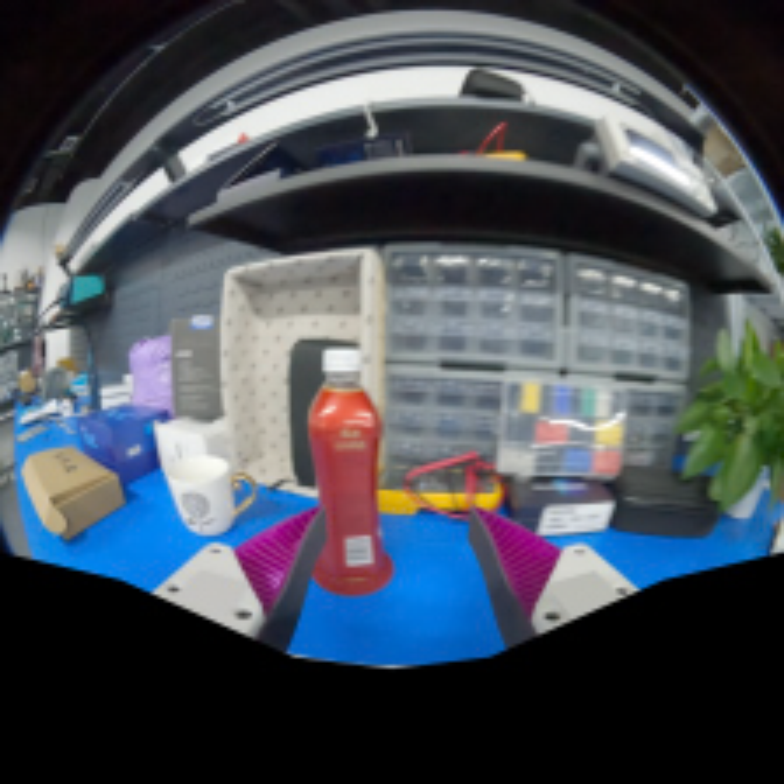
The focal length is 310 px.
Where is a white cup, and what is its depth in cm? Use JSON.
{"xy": [201, 484], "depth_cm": 27.8}
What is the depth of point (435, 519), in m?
0.390
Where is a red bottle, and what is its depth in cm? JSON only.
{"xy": [344, 425], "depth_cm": 22.6}
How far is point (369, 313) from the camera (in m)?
0.373
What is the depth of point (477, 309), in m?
0.433
